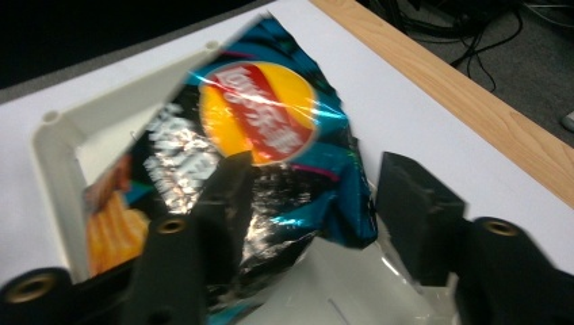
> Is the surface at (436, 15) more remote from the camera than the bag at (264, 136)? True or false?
true
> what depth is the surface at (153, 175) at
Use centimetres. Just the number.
14.5
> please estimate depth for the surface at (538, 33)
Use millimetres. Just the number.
1317
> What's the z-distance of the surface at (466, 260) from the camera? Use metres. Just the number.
0.068
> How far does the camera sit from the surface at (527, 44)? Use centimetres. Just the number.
128.0
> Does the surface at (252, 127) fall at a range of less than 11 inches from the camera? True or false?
true
